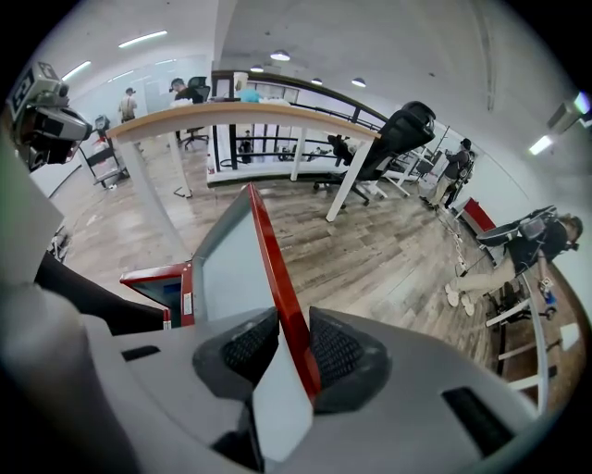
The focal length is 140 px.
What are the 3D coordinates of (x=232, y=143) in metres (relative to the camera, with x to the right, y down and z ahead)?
(-0.571, -0.903, 1.087)

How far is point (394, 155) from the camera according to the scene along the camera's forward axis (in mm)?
882

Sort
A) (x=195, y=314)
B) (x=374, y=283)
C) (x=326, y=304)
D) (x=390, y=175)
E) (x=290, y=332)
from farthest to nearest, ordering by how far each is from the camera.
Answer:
(x=390, y=175) → (x=374, y=283) → (x=326, y=304) → (x=195, y=314) → (x=290, y=332)

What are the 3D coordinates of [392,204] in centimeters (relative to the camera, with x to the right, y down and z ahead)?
(142.1, -52.2, 174.9)

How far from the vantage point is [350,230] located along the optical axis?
118.1cm

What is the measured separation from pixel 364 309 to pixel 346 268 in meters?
0.301

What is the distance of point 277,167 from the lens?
59.77 inches

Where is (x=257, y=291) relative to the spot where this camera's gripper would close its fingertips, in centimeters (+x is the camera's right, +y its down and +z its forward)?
(-2.9, -0.2, 2.6)

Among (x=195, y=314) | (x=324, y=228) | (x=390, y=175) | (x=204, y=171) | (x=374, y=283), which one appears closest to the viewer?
(x=195, y=314)

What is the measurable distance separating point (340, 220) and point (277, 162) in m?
1.071

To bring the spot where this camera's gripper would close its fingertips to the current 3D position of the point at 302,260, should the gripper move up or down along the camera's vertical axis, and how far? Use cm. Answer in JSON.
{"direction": "down", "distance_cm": 8.1}

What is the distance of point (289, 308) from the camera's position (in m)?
0.104

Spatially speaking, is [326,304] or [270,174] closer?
[326,304]

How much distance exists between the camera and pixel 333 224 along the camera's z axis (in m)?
1.190

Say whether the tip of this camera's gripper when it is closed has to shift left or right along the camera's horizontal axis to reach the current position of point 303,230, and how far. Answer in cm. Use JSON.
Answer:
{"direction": "right", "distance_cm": 8.2}

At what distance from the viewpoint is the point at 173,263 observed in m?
0.705

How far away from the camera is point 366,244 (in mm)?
1116

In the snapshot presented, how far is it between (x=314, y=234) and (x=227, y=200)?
0.807m

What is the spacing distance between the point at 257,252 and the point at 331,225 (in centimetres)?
110.2

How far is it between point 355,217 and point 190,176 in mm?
1861

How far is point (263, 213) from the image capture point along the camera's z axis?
0.478 feet

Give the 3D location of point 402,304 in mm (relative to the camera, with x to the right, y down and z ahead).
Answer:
(795, 468, 822)

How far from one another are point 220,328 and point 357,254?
3.628ft

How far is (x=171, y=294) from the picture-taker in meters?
0.292

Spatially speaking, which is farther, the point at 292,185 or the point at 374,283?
the point at 292,185

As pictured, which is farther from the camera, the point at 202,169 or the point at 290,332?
the point at 202,169

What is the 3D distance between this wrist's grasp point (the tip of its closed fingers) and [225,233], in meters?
0.141
